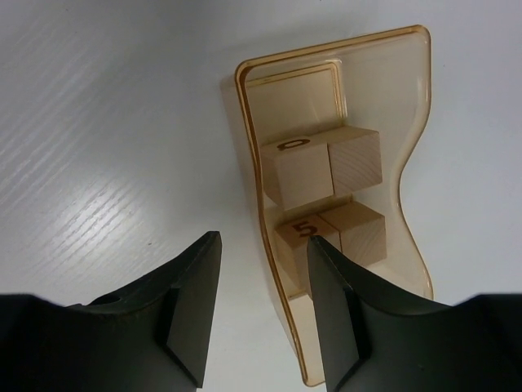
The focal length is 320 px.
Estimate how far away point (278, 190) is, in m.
0.164
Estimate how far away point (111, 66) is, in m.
0.149
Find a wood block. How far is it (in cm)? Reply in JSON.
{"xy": [361, 228], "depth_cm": 17.7}
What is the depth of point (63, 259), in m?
0.170
